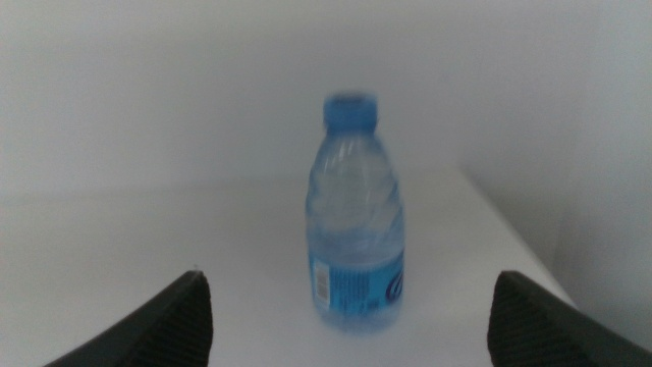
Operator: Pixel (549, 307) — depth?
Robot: 94 mm
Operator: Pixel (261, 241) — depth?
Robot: 443 mm
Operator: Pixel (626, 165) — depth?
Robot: 464 mm
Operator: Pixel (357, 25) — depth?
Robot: 477 mm
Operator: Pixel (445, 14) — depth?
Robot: 479 mm
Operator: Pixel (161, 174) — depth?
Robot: 541 mm
